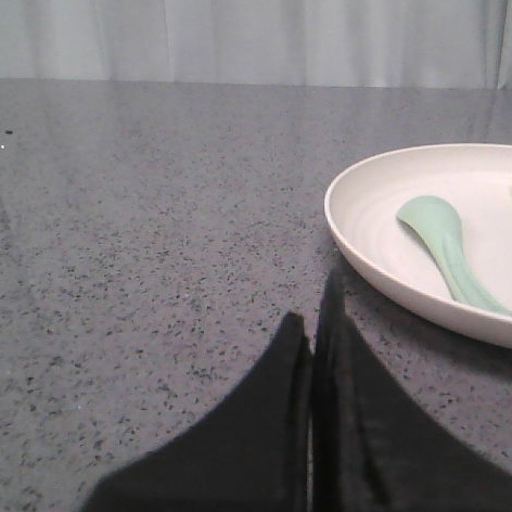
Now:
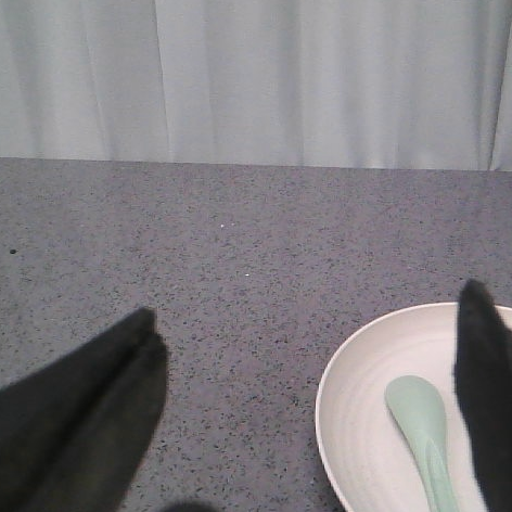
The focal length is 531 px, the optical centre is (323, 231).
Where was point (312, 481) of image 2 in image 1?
[322, 274]
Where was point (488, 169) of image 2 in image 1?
[495, 87]
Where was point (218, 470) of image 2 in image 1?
[222, 265]
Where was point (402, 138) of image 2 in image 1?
[407, 55]
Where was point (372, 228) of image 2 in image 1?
[378, 122]
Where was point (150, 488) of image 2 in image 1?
[150, 276]
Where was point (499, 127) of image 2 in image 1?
[505, 41]
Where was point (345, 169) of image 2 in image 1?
[349, 89]
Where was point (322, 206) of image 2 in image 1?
[326, 110]
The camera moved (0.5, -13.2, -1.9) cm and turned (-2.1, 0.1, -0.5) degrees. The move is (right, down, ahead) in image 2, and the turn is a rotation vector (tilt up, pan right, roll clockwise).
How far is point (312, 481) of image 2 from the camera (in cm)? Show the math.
Same point in image 1: (322, 274)
Lens distortion: small
Without the rotation = (322, 274) rotated by (2.1, -0.1, 0.5) degrees = (321, 254)
Disparity in y = 254 - 481 = -227 px
Pixels from centre = 254 - 231 = 23 px
Depth = (focal length * move down - pixels from centre * move ahead) / disparity = (531 * (-13.2) - 23 * (-1.9)) / (-227) = (-7009.2 - (-43.7)) / (-227) = -6965.5 / (-227) = 30.7 cm
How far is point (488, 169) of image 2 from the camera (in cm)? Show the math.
Same point in image 1: (495, 87)
Lens distortion: small
Without the rotation = (495, 87) rotated by (2.1, -0.1, 0.5) degrees = (497, 68)
Disparity in y = 68 - 169 = -101 px
Pixels from centre = 68 - 231 = -163 px
Depth = (focal length * move down - pixels from centre * move ahead) / disparity = (531 * (-13.2) - (-163) * (-1.9)) / (-101) = (-7009.2 - 309.7) / (-101) = -7318.9 / (-101) = 72.5 cm
